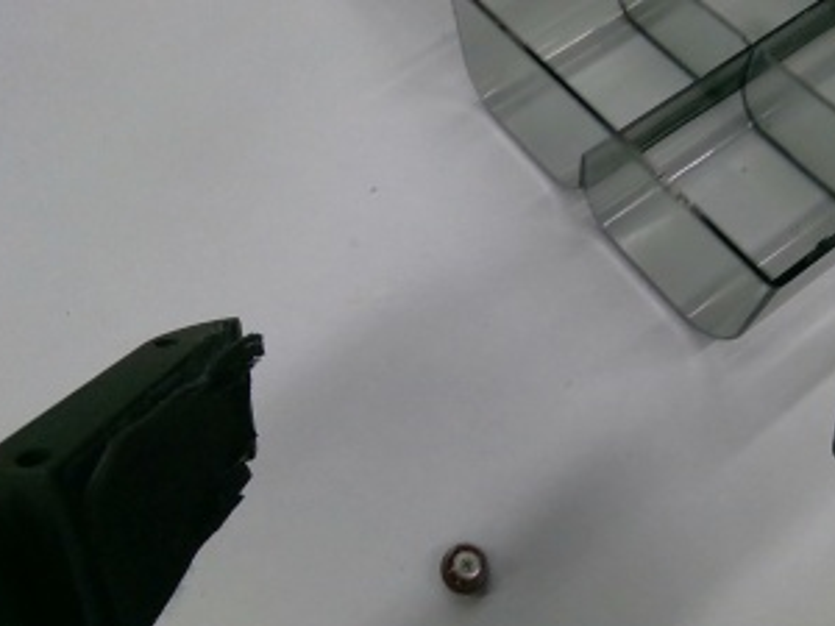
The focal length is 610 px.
- Give your best guess for how wide the small brown bead is.
- Approximately 1.1cm.
